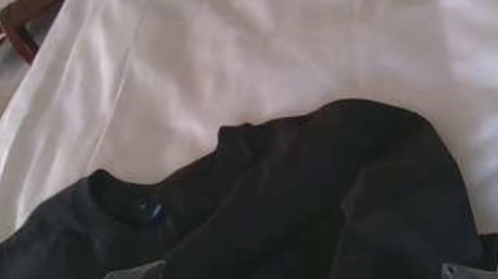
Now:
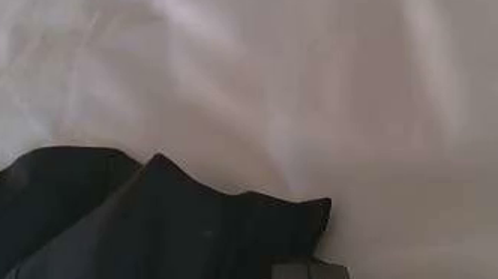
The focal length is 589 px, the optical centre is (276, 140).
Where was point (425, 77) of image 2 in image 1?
out of view
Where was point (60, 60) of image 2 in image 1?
[333, 30]
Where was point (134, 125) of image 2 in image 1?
[429, 90]
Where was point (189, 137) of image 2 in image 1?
[488, 104]
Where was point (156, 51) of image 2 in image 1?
[437, 32]
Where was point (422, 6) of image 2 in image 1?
out of view
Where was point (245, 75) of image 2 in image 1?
out of view
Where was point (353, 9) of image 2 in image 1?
out of view
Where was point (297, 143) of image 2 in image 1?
out of view
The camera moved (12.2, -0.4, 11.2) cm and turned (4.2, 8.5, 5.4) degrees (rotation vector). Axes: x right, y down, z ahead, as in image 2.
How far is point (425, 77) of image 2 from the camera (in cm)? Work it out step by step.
In image 1: out of view, so can't triangulate
Depth ≈ 22.7 cm
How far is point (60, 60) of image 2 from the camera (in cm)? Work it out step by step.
In image 1: (333, 30)
Lens distortion: small
With the camera's turn undone = (333, 30) rotated by (-4.2, -8.5, -5.4) degrees = (237, 74)
Disparity in x = 237 − 60 = 177 px
Pixels from centre = 237 − 276 = -39 px
Depth = (focal length × move right − pixels from centre × move ahead) ÷ disparity = (589 × 12.2 − (-39) × 11.2) ÷ 177 = (7185.8 − (-436.8)) ÷ 177 = 7622.6 ÷ 177 = 43.1 cm
